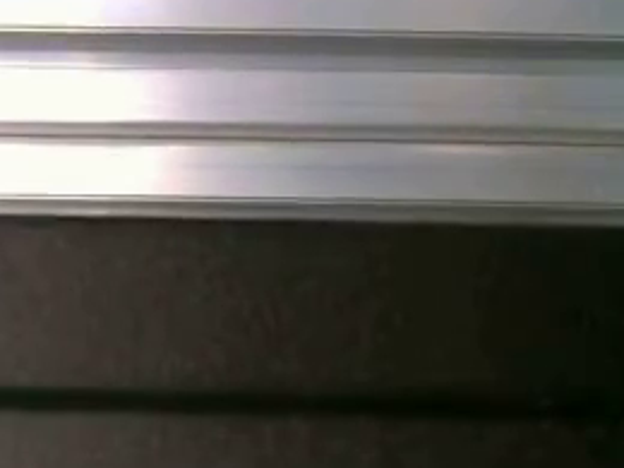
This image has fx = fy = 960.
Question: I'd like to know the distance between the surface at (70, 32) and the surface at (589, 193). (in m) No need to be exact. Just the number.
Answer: 0.13

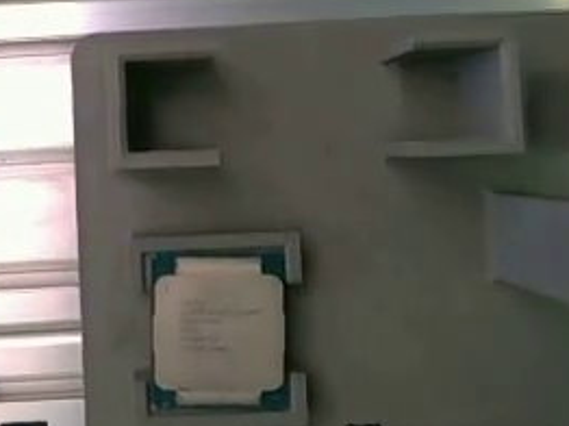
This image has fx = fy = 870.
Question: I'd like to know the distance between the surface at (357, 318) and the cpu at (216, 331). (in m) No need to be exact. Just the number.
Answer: 0.05

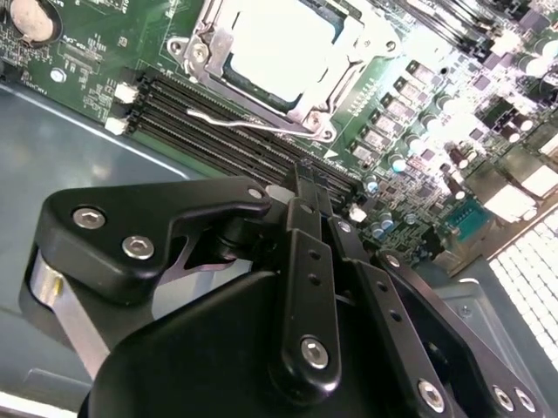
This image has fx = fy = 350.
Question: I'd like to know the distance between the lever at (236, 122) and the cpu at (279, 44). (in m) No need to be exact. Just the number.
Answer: 0.05

